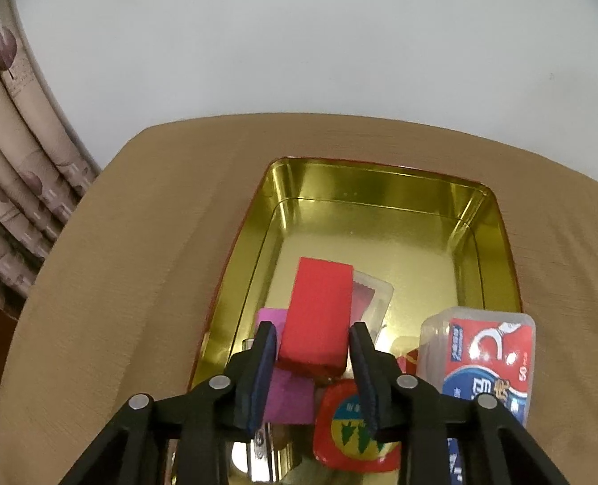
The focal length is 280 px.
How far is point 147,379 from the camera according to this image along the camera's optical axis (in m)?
0.171

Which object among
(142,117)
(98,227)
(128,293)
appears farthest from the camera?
(142,117)

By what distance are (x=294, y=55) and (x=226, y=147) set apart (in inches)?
5.79

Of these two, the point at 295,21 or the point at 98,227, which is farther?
the point at 98,227

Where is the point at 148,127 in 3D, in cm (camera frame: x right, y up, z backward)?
(-27.4, 21.2, -41.7)

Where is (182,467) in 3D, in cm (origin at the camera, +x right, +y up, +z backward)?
(-2.7, -4.9, -4.1)

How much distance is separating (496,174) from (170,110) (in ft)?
1.616

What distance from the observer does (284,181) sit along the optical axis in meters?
0.221

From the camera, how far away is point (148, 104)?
0.395 m

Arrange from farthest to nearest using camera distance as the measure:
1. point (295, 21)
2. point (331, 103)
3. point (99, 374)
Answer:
point (331, 103)
point (295, 21)
point (99, 374)

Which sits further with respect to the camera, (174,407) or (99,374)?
(99,374)

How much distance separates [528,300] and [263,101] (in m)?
0.398

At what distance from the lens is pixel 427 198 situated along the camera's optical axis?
208mm

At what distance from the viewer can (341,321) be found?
114 mm

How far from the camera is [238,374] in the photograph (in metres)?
0.081

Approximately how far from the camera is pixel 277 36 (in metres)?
0.271

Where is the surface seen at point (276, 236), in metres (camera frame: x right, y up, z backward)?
(-0.018, 0.005, -0.222)

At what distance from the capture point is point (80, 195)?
0.568m

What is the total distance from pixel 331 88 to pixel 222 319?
0.309 meters

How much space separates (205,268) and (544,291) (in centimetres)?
29.8

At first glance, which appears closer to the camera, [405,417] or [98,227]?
[405,417]

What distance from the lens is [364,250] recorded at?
0.693ft

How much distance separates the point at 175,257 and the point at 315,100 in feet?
0.876
